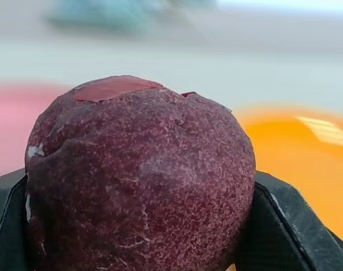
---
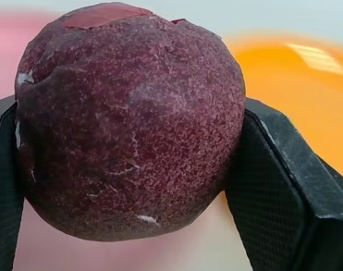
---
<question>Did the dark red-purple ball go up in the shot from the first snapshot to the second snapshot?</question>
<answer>yes</answer>
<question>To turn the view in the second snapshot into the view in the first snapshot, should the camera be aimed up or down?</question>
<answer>up</answer>
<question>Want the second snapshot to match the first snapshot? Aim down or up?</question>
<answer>up</answer>
